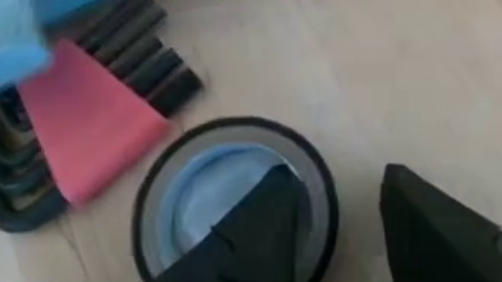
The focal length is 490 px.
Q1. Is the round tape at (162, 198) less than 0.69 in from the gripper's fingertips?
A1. no

